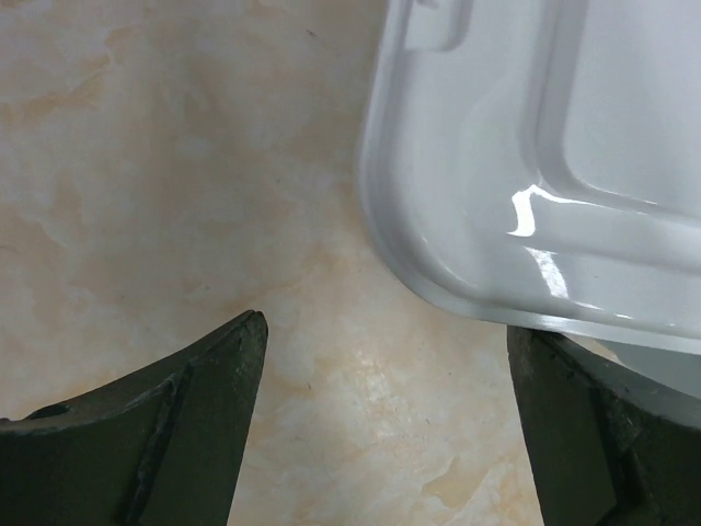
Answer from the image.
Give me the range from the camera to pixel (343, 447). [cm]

27.3 cm

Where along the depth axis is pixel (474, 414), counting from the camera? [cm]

28.0 cm

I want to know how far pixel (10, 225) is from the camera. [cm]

24.2 cm

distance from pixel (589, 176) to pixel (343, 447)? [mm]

209 mm

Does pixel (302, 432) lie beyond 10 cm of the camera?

yes

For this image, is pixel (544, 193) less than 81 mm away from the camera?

no

